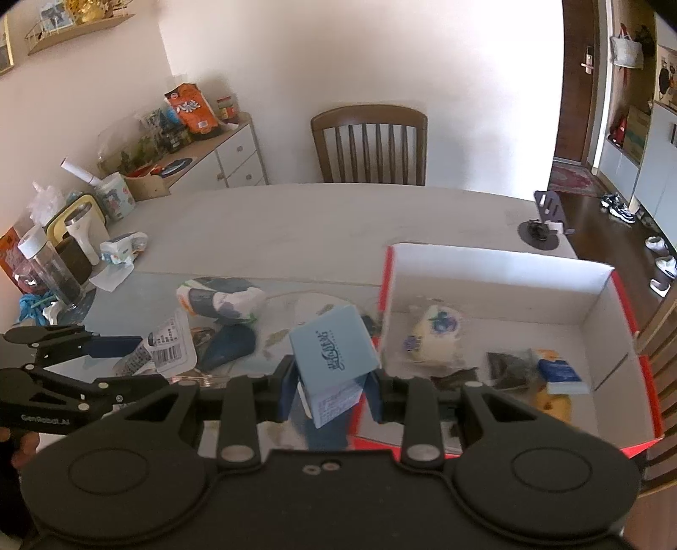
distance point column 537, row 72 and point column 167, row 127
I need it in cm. Approximately 147.2 cm.
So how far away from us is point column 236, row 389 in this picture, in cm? Approximately 8.6 cm.
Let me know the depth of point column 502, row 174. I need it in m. Approximately 1.119 m.
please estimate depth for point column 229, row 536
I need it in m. Approximately 0.034 m.
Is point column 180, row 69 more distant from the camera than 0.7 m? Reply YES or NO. YES.
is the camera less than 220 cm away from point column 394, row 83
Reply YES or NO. YES.
